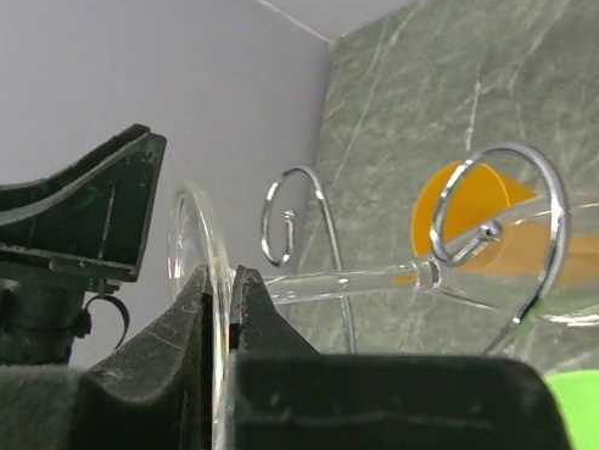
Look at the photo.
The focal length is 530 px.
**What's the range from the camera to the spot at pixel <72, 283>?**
30.3 centimetres

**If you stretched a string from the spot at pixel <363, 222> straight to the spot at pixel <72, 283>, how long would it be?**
45.7 centimetres

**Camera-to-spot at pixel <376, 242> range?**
67.6 centimetres

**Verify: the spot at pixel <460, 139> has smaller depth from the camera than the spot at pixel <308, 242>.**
yes

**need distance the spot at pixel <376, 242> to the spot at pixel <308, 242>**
14.3 centimetres

